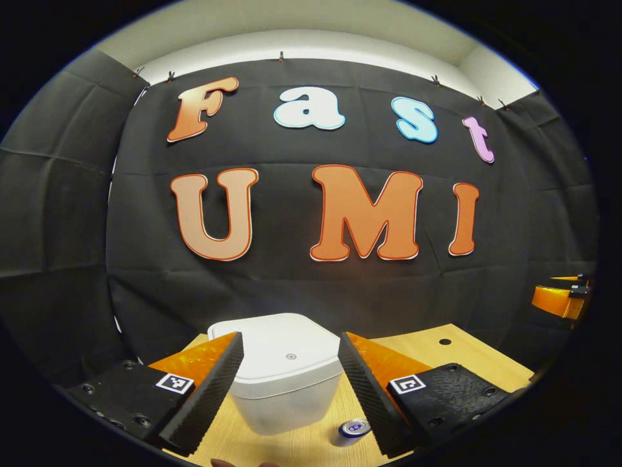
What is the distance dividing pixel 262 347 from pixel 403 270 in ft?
1.775

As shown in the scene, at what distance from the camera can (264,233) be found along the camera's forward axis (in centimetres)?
60.2

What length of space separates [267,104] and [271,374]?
828 mm

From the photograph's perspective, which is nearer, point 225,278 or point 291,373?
point 291,373

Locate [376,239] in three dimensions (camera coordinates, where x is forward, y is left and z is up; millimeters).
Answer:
(620, -202, -18)

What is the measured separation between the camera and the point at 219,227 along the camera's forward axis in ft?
1.960

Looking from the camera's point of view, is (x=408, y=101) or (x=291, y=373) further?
(x=408, y=101)

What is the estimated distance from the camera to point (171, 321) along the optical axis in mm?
629

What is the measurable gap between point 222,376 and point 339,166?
0.621 m

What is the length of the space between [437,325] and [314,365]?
2.512ft

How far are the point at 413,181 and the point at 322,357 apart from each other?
0.624 metres

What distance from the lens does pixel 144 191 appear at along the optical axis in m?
0.548

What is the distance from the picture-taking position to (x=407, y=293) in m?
0.668

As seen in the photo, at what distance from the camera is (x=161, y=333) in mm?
602

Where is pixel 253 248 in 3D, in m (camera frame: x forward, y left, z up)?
(0.609, 0.173, -0.050)

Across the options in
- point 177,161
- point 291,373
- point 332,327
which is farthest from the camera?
point 332,327

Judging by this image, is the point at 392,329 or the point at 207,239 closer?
the point at 207,239

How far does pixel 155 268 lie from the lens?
22.83 inches

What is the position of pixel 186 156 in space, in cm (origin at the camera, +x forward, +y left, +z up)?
(56.6, 41.0, 30.2)

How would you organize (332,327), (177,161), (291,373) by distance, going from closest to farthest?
(291,373) → (177,161) → (332,327)

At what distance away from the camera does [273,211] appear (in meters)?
0.594

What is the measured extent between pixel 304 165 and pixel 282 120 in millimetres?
202

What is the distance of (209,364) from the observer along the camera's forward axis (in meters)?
0.082
